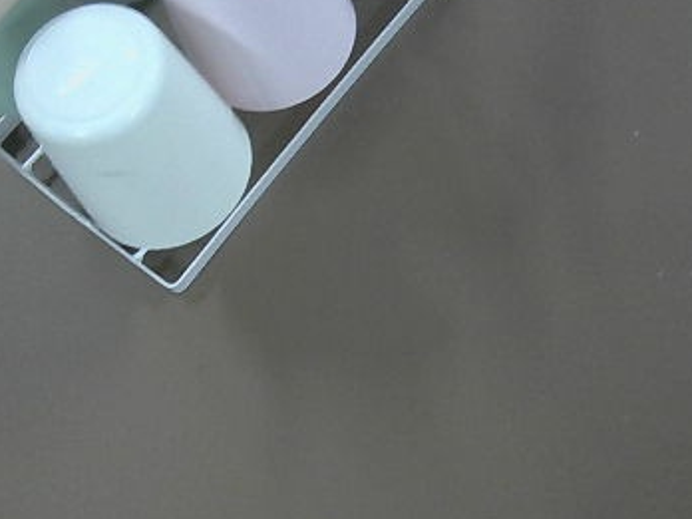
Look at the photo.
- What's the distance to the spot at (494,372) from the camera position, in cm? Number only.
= 44.9
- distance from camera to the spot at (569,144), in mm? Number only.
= 474
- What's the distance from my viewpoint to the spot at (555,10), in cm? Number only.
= 49.1
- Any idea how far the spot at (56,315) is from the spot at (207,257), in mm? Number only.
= 83
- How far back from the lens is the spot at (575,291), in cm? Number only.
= 45.6
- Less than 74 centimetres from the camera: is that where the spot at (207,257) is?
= yes
